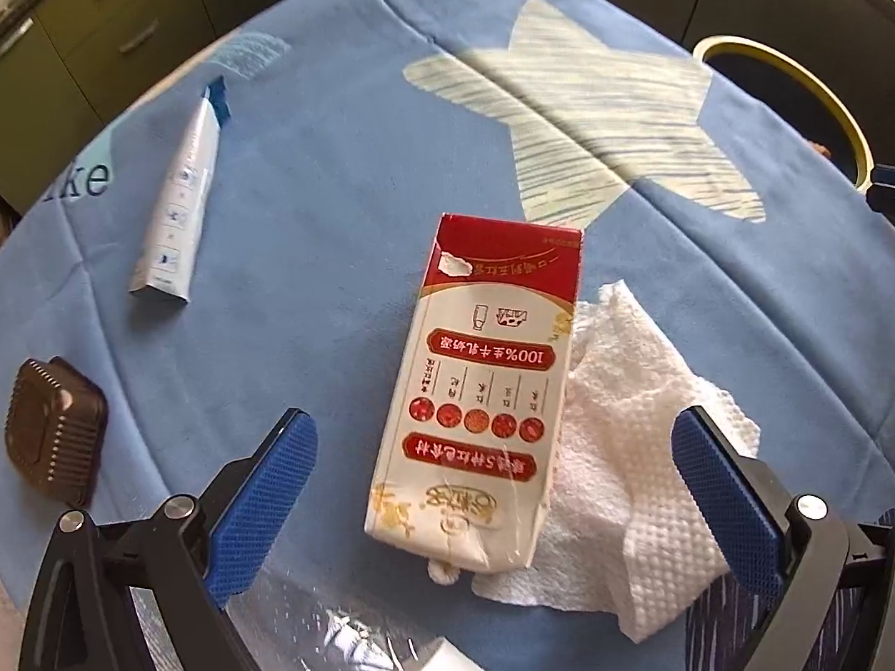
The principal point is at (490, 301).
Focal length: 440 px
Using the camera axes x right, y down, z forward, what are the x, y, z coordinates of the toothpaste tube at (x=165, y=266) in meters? (-0.151, -0.013, 0.165)
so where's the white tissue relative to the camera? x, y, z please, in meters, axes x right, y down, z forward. (0.046, 0.083, 0.125)
